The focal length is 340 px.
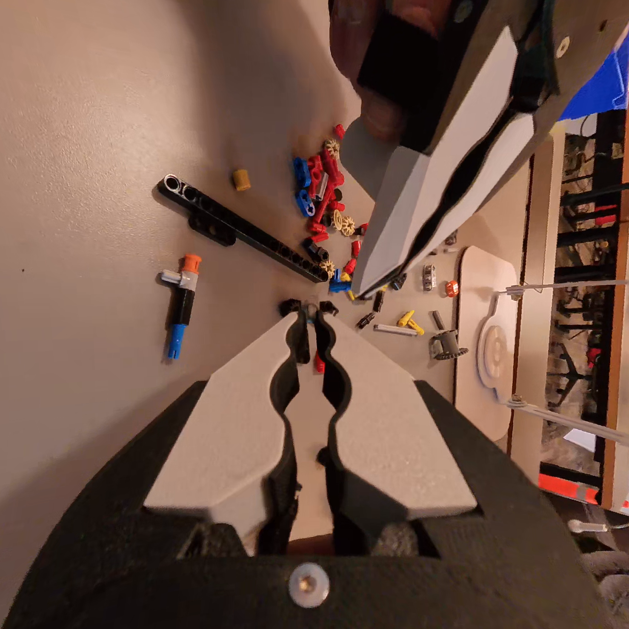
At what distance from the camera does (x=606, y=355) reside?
1.586 m

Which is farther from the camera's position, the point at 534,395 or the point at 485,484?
the point at 534,395

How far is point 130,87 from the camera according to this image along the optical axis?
15.2cm

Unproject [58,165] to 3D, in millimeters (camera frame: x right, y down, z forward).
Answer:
(-94, -53, 133)

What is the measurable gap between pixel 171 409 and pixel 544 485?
3.042 m

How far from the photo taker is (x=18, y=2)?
0.421 feet

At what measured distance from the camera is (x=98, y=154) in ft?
0.466

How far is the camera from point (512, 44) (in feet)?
0.401

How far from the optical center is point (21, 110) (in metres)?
0.127

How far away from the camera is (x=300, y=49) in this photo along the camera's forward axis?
0.218 m

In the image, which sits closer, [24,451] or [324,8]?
[24,451]

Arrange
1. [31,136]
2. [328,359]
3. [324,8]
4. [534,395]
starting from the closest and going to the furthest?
[328,359] < [31,136] < [324,8] < [534,395]

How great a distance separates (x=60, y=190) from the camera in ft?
0.435

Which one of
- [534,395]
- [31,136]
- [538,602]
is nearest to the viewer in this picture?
[538,602]

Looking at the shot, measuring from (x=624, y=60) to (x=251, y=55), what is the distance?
476mm

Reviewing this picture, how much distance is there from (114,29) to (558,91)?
17.9cm

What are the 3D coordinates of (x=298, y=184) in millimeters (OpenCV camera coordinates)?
(-9, -75, 213)

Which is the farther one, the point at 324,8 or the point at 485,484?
the point at 324,8

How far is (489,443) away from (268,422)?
0.165ft

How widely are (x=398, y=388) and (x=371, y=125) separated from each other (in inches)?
4.67

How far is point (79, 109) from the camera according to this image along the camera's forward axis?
139 mm

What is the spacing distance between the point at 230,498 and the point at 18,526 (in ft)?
0.372

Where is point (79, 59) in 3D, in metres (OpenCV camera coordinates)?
(-0.089, -0.094, 0.140)
